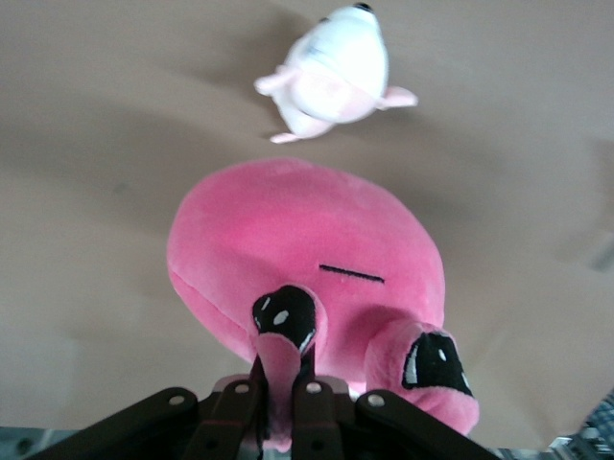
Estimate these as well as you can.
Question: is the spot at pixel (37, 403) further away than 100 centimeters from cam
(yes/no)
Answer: no

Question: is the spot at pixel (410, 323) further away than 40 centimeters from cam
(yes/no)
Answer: no

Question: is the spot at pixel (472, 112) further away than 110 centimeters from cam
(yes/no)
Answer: no

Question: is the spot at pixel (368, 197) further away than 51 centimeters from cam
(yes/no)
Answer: no

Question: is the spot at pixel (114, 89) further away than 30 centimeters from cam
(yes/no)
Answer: yes

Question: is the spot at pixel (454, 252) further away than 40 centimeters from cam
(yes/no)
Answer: yes

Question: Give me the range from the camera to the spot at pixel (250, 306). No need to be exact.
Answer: 17 centimeters

